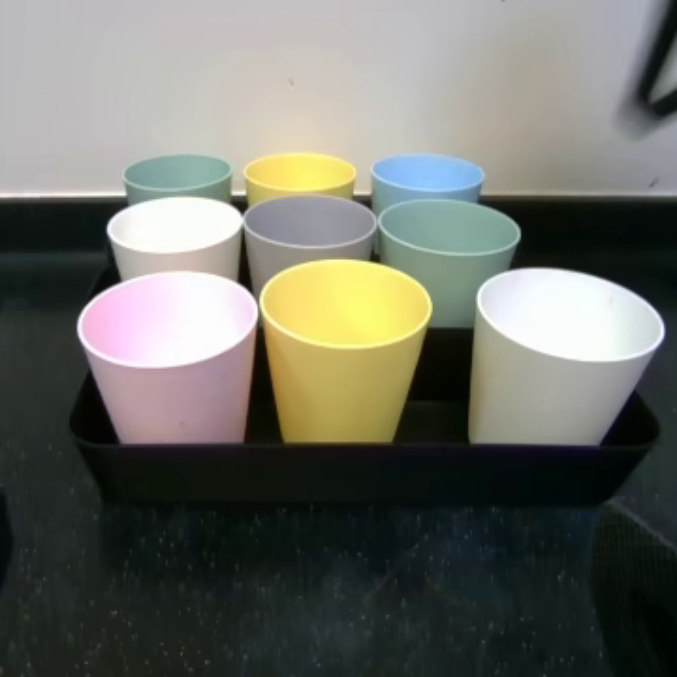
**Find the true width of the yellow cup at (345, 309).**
roughly 62 mm

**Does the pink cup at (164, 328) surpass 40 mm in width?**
yes

